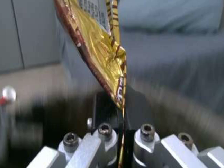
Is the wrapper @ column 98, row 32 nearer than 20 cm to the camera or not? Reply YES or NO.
YES

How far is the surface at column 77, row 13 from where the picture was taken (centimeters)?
11.9 cm

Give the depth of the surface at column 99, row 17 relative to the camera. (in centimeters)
12.8 cm

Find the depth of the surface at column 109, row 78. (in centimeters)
12.4 cm

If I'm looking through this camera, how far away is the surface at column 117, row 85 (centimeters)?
12.5 cm

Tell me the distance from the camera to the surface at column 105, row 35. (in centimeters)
12.9 cm

